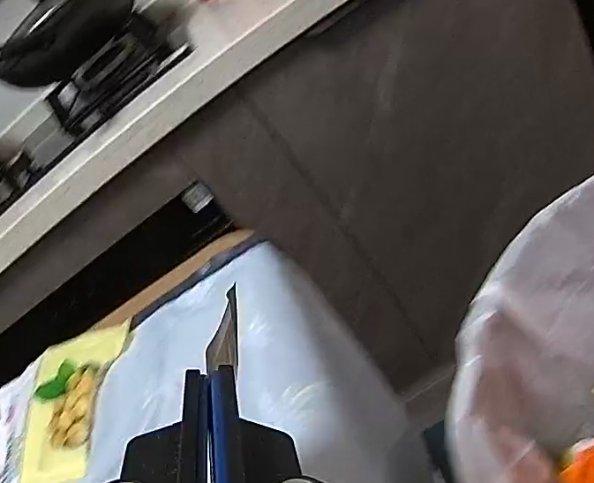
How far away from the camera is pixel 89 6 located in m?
0.752

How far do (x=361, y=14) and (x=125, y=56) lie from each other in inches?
17.47

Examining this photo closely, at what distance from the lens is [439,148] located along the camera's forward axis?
786 mm

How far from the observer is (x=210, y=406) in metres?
0.104

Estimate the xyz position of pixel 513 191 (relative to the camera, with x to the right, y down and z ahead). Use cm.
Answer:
(36.2, -8.3, 86.0)

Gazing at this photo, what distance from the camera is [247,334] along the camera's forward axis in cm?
35.6

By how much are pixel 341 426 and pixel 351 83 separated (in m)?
0.523

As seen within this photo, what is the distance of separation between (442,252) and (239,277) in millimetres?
563

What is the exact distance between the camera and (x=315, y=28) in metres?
0.644

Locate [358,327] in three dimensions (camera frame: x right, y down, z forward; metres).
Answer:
(0.108, 0.146, 0.936)

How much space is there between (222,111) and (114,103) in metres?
0.212

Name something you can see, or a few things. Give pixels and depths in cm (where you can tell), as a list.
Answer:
- dark wok [72, 22]: 73.9 cm
- thin wrapper [227, 335]

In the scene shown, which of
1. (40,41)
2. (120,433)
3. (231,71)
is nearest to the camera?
(120,433)

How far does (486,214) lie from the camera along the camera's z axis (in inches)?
34.33

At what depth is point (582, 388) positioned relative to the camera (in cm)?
27.9

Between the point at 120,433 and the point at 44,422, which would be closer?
the point at 120,433

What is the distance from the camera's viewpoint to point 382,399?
1.211ft

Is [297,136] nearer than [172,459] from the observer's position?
No
